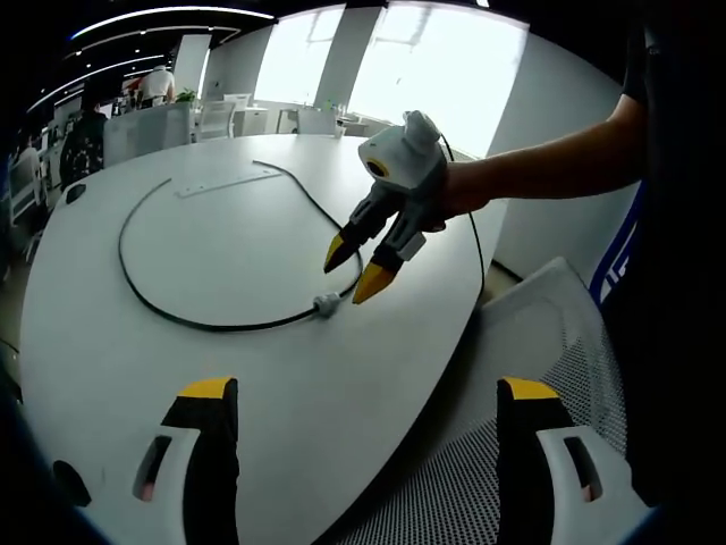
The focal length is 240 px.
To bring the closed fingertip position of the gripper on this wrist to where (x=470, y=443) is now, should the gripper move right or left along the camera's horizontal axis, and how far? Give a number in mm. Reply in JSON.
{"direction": "right", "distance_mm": 92}

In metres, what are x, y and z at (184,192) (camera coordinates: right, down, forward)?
(-0.415, -0.189, 0.405)

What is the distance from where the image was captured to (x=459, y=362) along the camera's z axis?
0.302 metres

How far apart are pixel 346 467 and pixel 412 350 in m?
0.156

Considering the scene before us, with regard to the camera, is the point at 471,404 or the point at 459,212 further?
the point at 459,212

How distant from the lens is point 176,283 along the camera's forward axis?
237 millimetres

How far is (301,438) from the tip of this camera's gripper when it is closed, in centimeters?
11.0

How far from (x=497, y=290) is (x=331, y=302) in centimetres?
216.0

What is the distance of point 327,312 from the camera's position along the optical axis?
27.8 centimetres

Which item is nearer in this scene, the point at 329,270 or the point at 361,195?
the point at 329,270

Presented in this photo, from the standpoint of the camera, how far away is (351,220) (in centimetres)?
28.3

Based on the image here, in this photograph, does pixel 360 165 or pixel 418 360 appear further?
pixel 360 165

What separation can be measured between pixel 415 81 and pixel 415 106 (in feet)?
1.136

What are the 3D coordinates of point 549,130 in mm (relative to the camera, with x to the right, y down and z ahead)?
(1784, -1428, 1509)

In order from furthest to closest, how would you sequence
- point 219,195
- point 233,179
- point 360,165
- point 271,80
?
1. point 271,80
2. point 360,165
3. point 233,179
4. point 219,195

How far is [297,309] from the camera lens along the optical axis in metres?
0.273

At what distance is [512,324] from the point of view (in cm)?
29.6

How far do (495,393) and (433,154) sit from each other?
0.261 m

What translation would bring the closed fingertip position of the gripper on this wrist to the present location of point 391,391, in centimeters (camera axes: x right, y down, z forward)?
(2.2, 5.9, 10.9)

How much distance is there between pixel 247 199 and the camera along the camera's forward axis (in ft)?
1.460

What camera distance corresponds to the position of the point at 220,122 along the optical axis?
85.82 inches

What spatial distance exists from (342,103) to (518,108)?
7.571ft

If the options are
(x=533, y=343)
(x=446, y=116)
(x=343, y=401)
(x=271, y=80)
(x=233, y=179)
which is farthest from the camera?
(x=271, y=80)

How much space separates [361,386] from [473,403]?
129 millimetres

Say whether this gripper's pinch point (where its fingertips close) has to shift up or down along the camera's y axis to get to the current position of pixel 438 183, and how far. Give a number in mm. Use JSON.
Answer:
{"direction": "up", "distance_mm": 157}

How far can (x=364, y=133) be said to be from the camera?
2.700 meters

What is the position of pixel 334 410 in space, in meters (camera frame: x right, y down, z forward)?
(-0.030, 0.123, 0.194)
